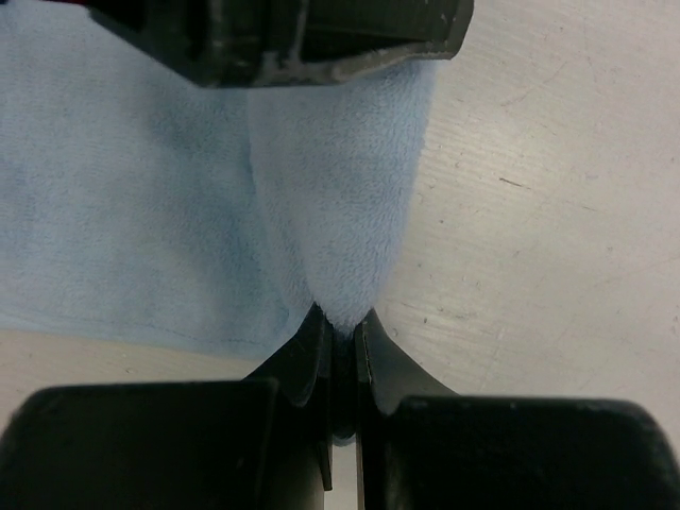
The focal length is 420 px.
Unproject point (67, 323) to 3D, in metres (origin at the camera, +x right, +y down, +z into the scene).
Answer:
(-0.119, 0.026, 0.175)

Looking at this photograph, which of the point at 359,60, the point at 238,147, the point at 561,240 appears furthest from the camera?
the point at 561,240

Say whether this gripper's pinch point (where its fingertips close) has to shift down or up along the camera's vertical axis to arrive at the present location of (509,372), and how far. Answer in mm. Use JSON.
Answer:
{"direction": "down", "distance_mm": 31}

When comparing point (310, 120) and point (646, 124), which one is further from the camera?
point (646, 124)

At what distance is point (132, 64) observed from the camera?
0.151 metres

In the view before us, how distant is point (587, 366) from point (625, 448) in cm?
17.9

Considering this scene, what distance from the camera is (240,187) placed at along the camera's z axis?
0.153 m

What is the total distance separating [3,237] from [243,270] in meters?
0.096

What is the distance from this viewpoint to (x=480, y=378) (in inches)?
7.27

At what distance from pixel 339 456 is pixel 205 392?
0.175 meters

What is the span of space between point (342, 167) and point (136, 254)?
9.3cm

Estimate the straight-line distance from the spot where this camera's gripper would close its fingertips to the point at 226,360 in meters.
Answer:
0.065

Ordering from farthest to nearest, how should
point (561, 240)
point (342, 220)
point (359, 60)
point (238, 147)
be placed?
point (561, 240) → point (238, 147) → point (342, 220) → point (359, 60)

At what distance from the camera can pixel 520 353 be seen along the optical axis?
18.3 cm

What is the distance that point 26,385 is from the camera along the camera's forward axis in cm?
18.0

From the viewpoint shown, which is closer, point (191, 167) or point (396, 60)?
point (396, 60)

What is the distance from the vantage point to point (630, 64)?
16.2 cm

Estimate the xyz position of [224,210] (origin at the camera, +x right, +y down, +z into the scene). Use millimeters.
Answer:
(-46, -19, 156)

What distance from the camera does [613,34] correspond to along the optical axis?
160 millimetres

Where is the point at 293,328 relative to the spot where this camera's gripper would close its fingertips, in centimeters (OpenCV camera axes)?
(-1.9, 0.7, 0.7)

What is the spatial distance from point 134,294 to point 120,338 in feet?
0.077

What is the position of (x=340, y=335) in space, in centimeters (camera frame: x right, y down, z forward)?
(-0.2, 2.1, 12.2)

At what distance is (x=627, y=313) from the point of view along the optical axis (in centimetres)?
18.1

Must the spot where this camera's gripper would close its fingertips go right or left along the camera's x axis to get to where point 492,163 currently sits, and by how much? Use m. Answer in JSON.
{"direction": "right", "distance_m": 0.059}

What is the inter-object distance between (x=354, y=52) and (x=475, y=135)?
108 millimetres

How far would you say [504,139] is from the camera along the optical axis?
16.6cm

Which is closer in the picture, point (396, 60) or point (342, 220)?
point (396, 60)
